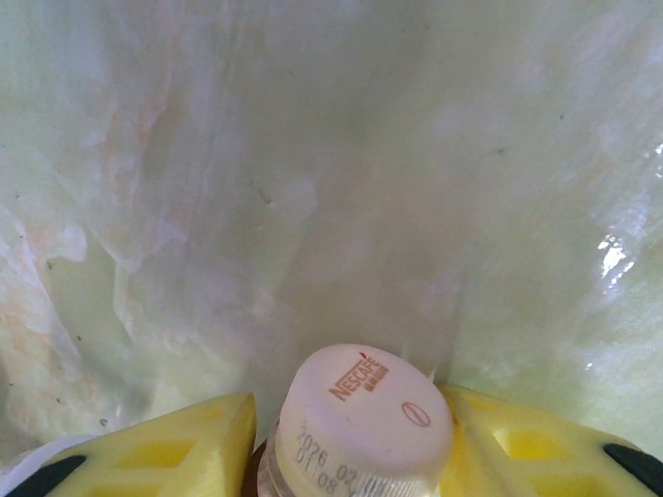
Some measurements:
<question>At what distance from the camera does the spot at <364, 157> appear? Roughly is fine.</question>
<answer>About 7 cm from the camera.</answer>
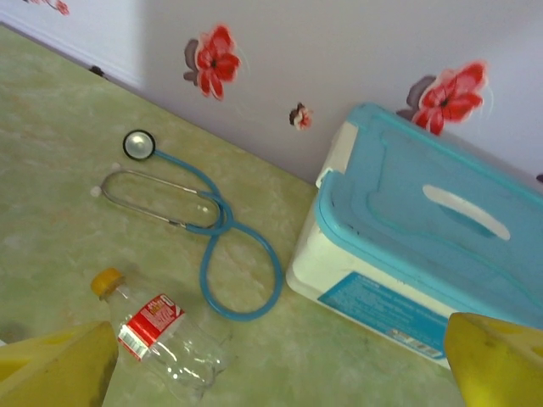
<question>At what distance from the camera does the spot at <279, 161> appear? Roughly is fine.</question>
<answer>About 59 cm from the camera.</answer>
